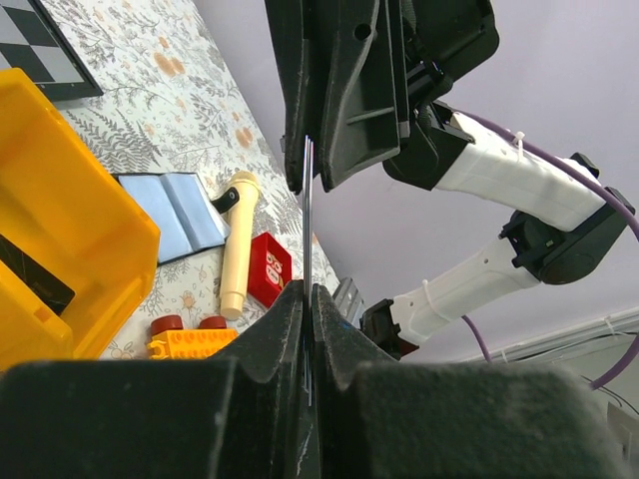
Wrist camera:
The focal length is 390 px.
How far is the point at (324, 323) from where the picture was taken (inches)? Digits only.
4.0
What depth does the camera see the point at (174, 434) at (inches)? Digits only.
1.2
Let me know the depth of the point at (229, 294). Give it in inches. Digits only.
17.7
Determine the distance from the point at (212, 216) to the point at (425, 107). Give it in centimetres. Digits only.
30.1
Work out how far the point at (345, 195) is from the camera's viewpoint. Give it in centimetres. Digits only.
86.4
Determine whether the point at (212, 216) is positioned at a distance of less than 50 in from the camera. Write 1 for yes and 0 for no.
1
